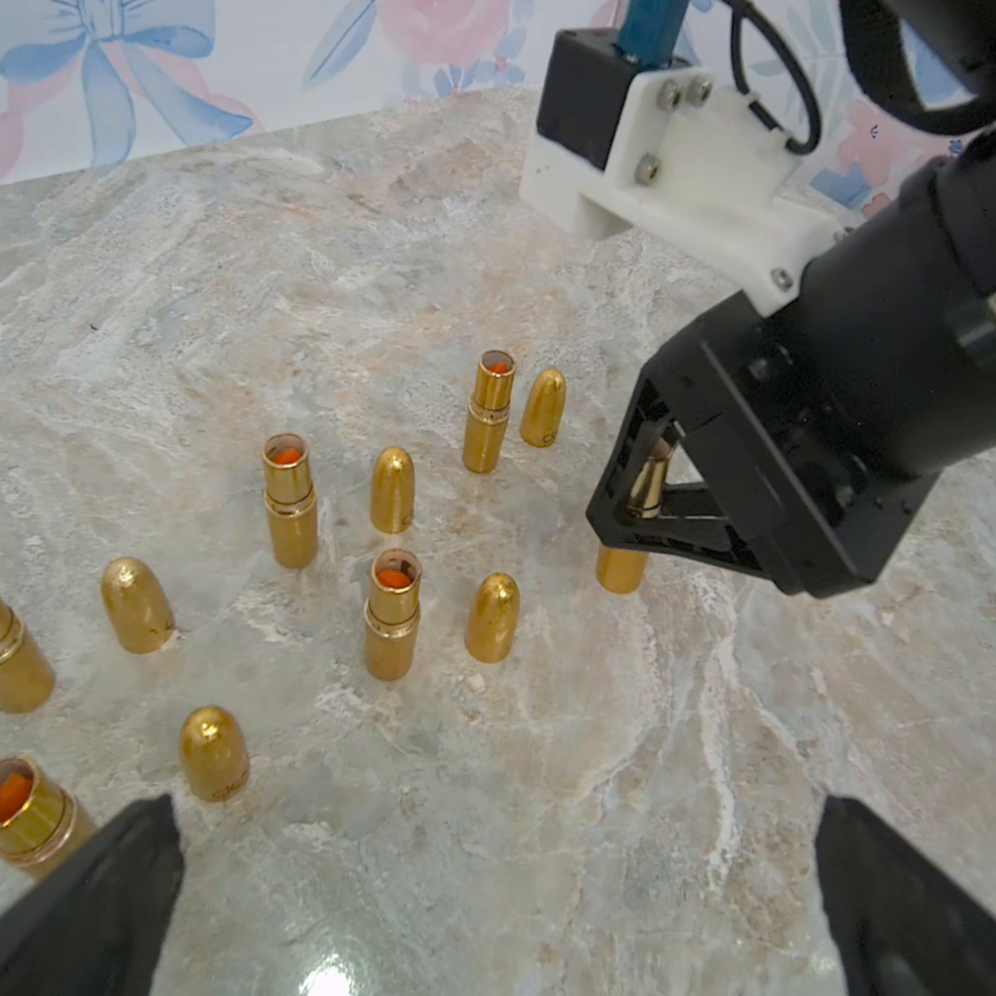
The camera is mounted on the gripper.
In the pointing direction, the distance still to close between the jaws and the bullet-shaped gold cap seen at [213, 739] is 0.081m.
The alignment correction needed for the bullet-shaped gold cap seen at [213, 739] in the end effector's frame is 0.086m left and 0.080m down.
